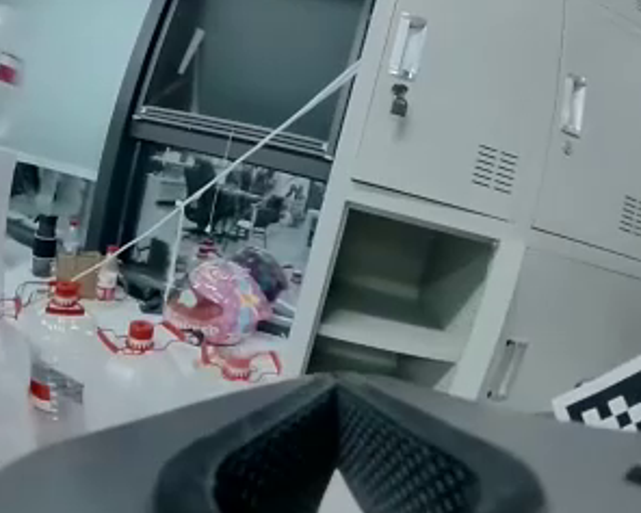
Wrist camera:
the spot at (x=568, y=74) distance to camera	408 millimetres
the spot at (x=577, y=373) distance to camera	480 millimetres
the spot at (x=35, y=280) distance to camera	1078 millimetres
